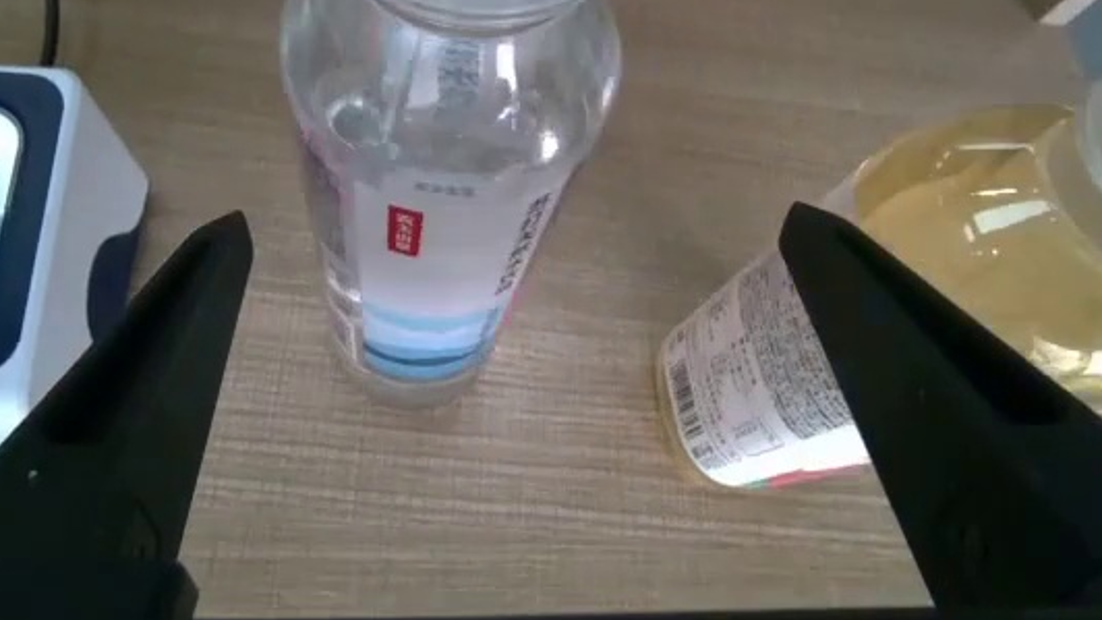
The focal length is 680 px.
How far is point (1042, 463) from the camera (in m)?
0.068
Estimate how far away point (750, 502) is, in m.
0.250
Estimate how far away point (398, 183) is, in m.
0.113
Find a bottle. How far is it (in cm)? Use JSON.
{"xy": [450, 36], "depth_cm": 9.4}
